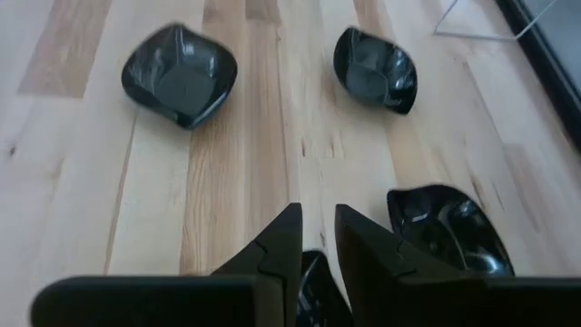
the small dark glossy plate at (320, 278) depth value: 19 centimeters
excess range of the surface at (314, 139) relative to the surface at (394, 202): 4 centimeters
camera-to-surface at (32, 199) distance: 20 centimeters
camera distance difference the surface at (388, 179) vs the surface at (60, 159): 5 centimeters
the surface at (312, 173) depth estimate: 25 centimeters
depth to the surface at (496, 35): 38 centimeters
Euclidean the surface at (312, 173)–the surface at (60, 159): 19 centimeters
